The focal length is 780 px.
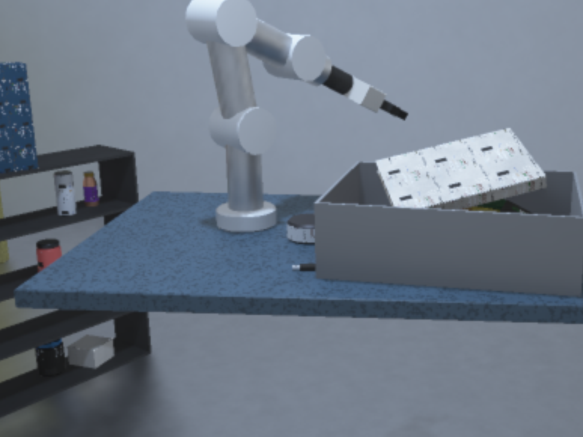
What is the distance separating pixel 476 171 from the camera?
122.6 cm

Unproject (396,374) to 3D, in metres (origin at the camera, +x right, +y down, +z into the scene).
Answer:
(0.343, 0.509, 2.537)

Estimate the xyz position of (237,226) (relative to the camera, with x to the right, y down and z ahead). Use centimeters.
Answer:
(-9.6, 1.5, 144.5)

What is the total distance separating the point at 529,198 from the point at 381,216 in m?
0.37

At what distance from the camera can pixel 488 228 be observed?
111.3cm

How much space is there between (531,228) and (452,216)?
114 mm

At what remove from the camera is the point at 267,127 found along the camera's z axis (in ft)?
4.68

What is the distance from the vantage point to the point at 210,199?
1.69 meters

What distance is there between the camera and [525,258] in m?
1.11

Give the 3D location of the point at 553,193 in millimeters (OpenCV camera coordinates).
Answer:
(468, -45, 1359)

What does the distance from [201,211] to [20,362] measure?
4.771 ft

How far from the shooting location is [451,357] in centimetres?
262.9

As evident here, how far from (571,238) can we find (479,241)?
0.433ft

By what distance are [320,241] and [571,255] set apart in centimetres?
37.4

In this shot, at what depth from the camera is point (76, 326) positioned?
2.58 m

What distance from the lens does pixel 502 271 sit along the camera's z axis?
1.12m

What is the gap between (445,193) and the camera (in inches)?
47.06
